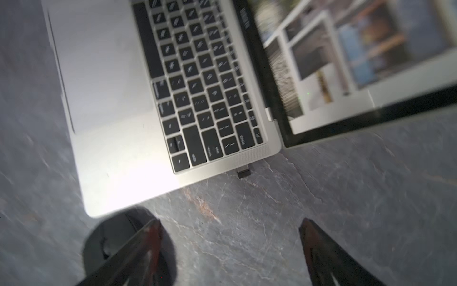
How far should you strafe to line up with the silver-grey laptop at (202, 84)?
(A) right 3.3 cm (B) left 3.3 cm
B
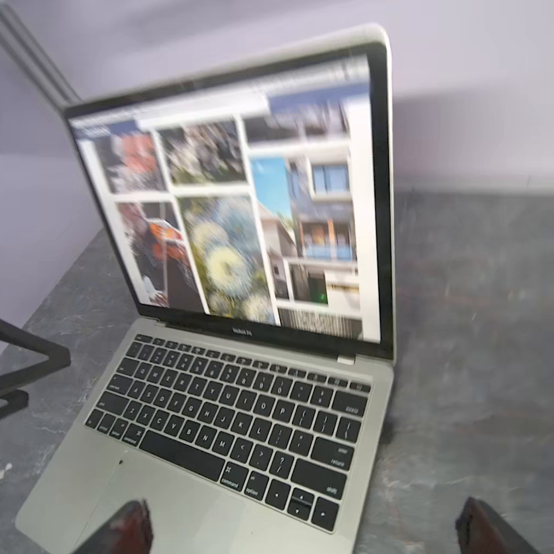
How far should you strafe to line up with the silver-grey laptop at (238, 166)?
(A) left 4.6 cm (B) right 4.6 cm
A
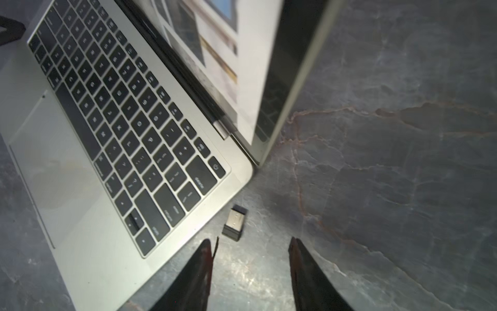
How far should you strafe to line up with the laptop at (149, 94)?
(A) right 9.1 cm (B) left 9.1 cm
B
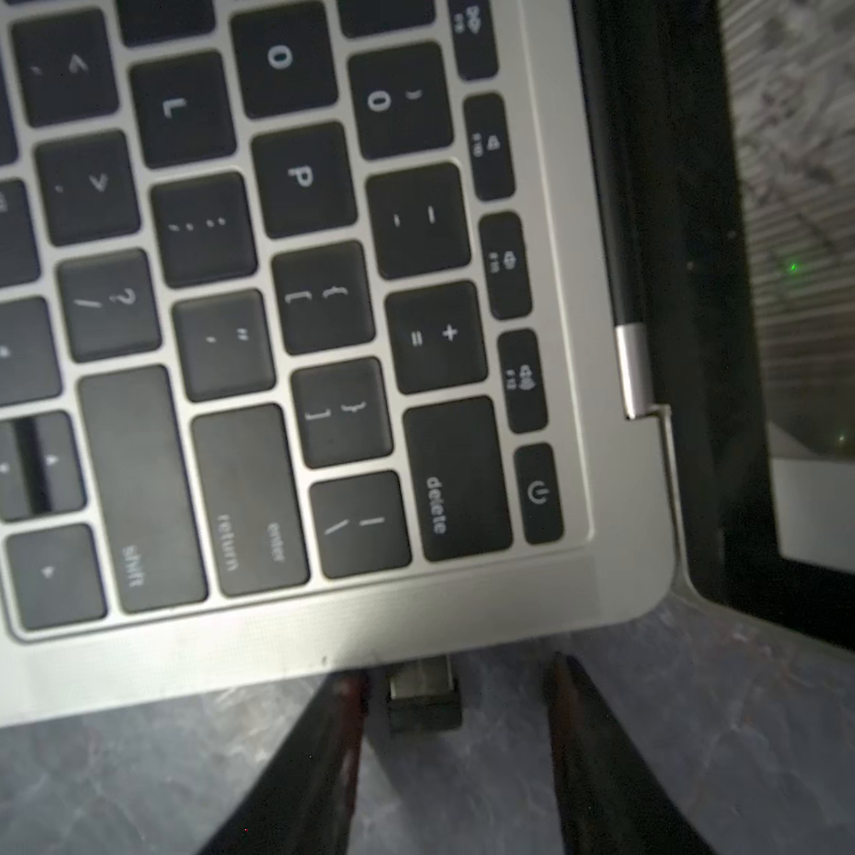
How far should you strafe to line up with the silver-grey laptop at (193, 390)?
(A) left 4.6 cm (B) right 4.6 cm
A
